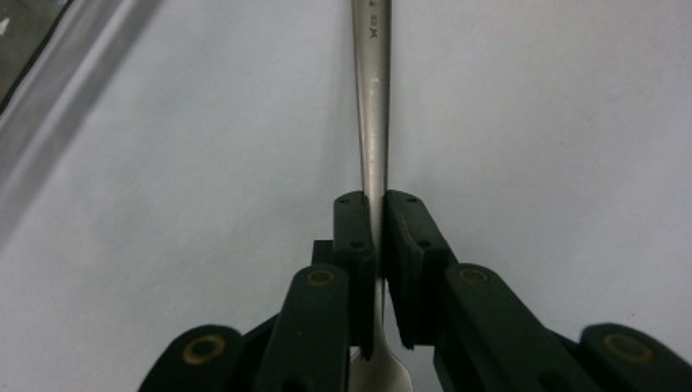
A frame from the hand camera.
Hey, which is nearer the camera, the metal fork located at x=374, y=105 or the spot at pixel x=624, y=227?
The metal fork located at x=374, y=105 is nearer the lens.
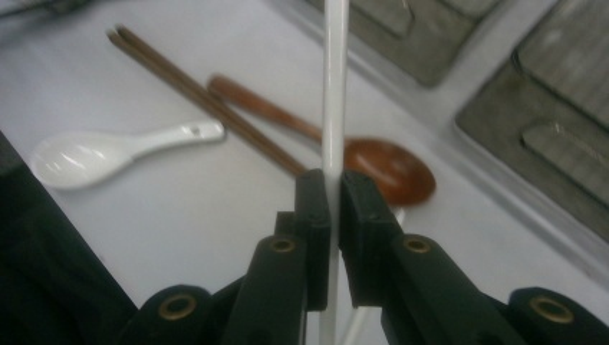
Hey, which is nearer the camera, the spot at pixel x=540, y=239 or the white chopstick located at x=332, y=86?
The white chopstick located at x=332, y=86 is nearer the lens.
